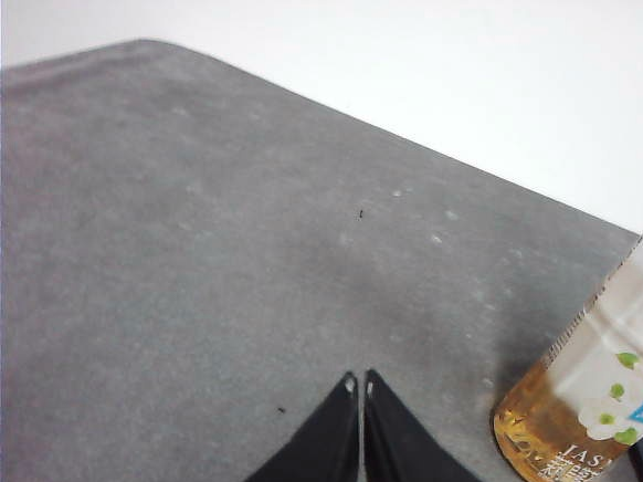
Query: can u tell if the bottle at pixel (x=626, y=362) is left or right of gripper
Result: Right.
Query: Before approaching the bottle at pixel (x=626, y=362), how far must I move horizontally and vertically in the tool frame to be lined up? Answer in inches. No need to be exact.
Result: 5 inches right, then 2 inches down.
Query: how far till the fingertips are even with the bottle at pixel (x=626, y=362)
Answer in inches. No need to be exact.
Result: 4 inches.
